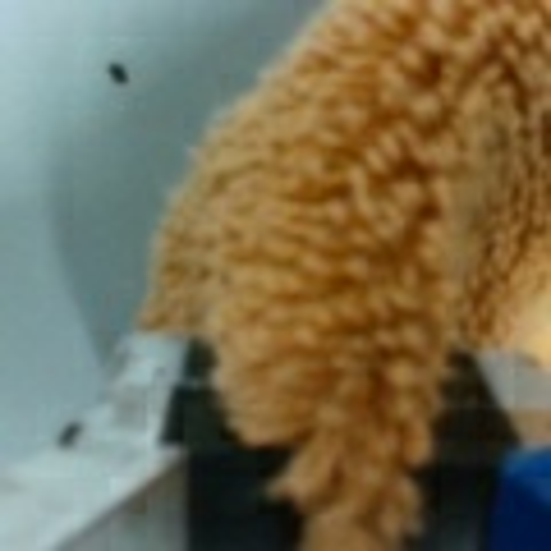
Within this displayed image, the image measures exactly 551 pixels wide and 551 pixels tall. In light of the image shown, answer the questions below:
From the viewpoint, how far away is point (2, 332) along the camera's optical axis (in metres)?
0.119

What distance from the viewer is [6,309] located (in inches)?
4.67

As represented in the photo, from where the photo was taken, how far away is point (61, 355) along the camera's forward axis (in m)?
0.122

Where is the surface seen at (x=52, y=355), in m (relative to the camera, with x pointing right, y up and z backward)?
(-0.043, -0.010, -0.122)

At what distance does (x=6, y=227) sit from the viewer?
0.384 ft

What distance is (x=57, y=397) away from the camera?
125 millimetres

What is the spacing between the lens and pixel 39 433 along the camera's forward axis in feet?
0.417

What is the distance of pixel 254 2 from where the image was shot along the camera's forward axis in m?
0.111

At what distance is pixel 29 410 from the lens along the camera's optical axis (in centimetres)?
12.5

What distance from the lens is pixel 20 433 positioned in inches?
4.98
